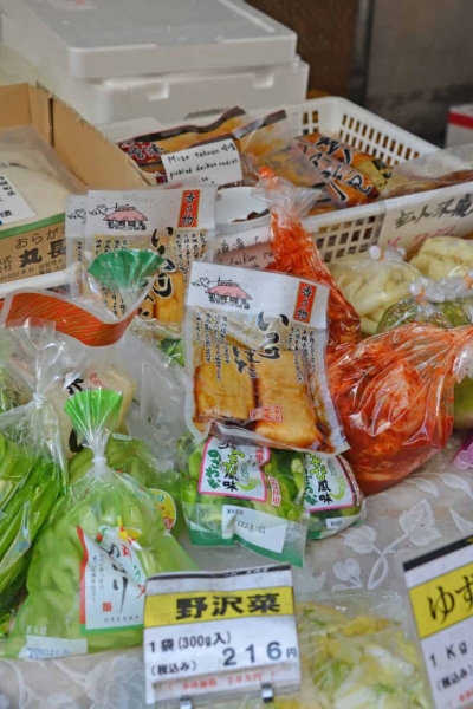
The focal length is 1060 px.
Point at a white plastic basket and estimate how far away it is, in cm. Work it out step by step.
Position in the image: (364, 138)
Edge pixels: (351, 253), (352, 103)
Apparent size = √((352 − 351)² + (253 − 103)²) = 150 px
True size ≈ 23.3 cm
Depth = focal length × true size ÷ apparent size = 1060 × 23.3 ÷ 150 = 164.7 cm
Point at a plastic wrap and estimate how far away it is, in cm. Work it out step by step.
Position in the image: (258, 359)
Edge pixels: (218, 265), (296, 449)
Apparent size = √((296 − 218)² + (449 − 265)²) = 200 px
True size ≈ 22.1 cm
Depth = focal length × true size ÷ apparent size = 1060 × 22.1 ÷ 200 = 117.1 cm
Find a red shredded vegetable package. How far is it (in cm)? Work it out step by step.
Position in the image: (303, 251)
Edge pixels: (263, 170), (348, 340)
Apparent size = √((348 − 263)² + (340 − 170)²) = 190 px
True size ≈ 22.9 cm
Depth = focal length × true size ÷ apparent size = 1060 × 22.9 ÷ 190 = 127.8 cm
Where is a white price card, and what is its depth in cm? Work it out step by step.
Position in the image: (220, 633)
Edge pixels: (144, 648), (295, 618)
Apparent size = √((295 − 144)² + (648 − 618)²) = 154 px
True size ≈ 13.1 cm
Depth = focal length × true size ÷ apparent size = 1060 × 13.1 ÷ 154 = 90.2 cm
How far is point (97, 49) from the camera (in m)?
1.516
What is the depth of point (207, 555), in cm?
110.1
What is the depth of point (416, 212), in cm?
140.6
